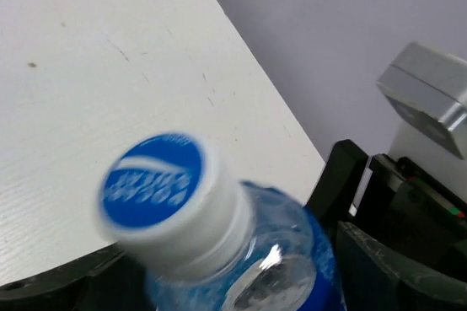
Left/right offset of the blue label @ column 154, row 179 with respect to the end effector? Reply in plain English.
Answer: 18 millimeters left to line up with the blue label @ column 154, row 179.
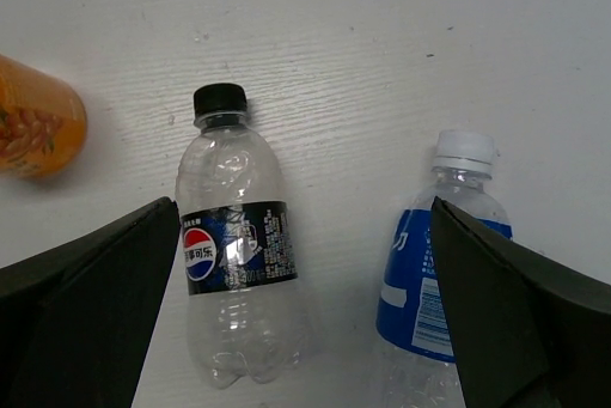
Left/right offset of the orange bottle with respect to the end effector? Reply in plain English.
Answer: 139 millimeters left to line up with the orange bottle.
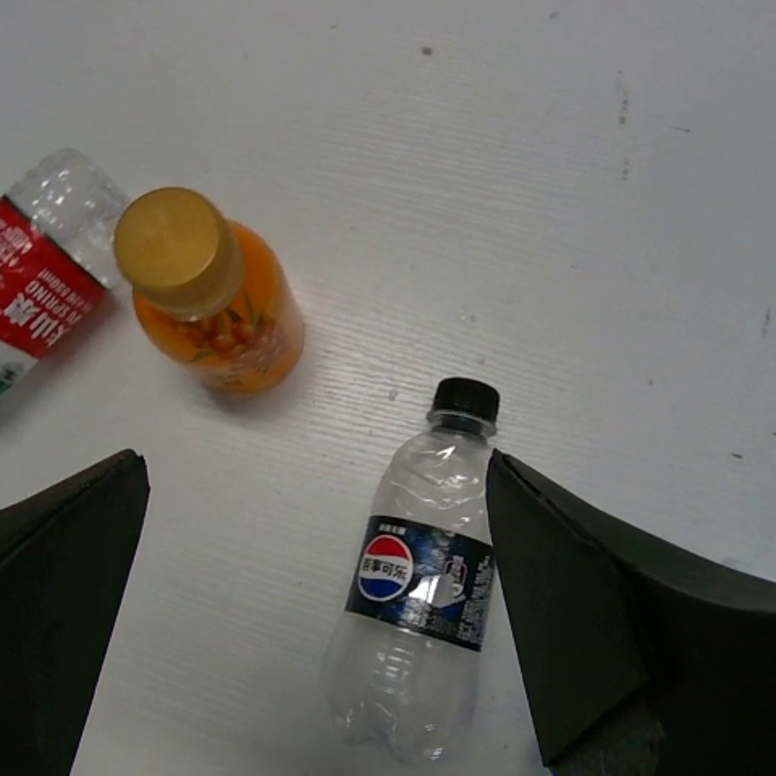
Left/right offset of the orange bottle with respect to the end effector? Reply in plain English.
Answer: 40 millimeters left to line up with the orange bottle.
